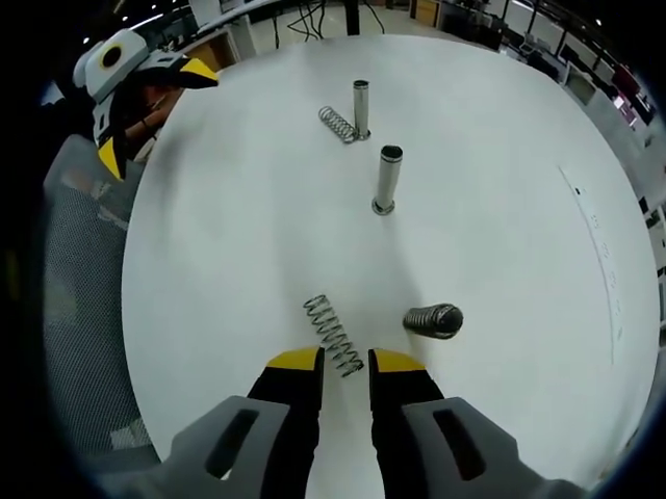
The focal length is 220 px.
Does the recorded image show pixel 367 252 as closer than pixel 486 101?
Yes

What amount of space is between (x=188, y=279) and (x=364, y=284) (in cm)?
14.2

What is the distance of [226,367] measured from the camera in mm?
128

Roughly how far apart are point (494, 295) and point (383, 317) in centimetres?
8.6

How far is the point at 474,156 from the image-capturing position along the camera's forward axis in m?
0.17

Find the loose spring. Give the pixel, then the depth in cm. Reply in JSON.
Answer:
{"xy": [328, 329], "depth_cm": 13.4}

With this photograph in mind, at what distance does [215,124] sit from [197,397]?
304 mm

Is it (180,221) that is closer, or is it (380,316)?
(380,316)

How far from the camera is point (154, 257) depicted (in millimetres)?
161

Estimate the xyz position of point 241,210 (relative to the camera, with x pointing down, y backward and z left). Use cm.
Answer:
(-3.6, -16.6, 8.2)

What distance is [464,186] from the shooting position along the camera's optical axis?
160 millimetres

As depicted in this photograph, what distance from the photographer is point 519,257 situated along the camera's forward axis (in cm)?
13.8

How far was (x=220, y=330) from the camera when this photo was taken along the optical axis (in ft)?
0.45

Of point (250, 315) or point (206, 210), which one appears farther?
point (206, 210)

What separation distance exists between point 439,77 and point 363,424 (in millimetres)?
412

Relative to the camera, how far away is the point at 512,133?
0.602 ft

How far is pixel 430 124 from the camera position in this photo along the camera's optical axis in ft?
0.61

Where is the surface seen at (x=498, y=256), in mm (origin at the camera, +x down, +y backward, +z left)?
(1, -140, -121)
